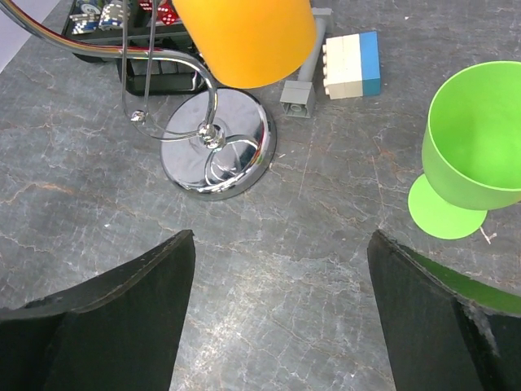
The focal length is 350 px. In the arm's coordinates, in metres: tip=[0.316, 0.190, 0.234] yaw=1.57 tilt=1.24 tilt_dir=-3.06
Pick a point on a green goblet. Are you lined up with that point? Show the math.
Green goblet: pixel (505, 138)
Where the gripper would land if lowered vertically: (332, 286)
Offset right in the image ≈ 0.143 m
Offset up in the image ≈ 0.094 m
Image right, in the arm's axes = (cos(yaw), sin(yaw)) = (cos(1.57), sin(1.57)) = (0.001, 1.000)
Image up, in the arm's axes = (-sin(yaw), cos(yaw)) = (-1.000, 0.001)
Move = offset right * image right + offset up * image up = 0.143 * (0.001, 1.000) + 0.094 * (-1.000, 0.001) = (-0.094, 0.143) m
Goal = tip + move = (0.316, 0.190) + (-0.094, 0.143) = (0.222, 0.333) m
Length of the move = sqrt((-0.094)^2 + 0.143^2) = 0.171 m
Lined up (within 0.02 m)? 0.171 >= 0.02, so no
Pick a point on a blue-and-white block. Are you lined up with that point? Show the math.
Blue-and-white block: pixel (350, 50)
Where the gripper would land if lowered vertically: (332, 286)
Offset right in the image ≈ 0.035 m
Offset up in the image ≈ 0.256 m
Image right, in the arm's axes = (cos(yaw), sin(yaw)) = (cos(1.57), sin(1.57)) = (0.001, 1.000)
Image up, in the arm's axes = (-sin(yaw), cos(yaw)) = (-1.000, 0.001)
Move = offset right * image right + offset up * image up = 0.035 * (0.001, 1.000) + 0.256 * (-1.000, 0.001) = (-0.256, 0.035) m
Goal = tip + move = (0.316, 0.190) + (-0.256, 0.035) = (0.060, 0.225) m
Length of the move = sqrt((-0.256)^2 + 0.035^2) = 0.258 m
Lined up (within 0.02 m)? 0.258 >= 0.02, so no
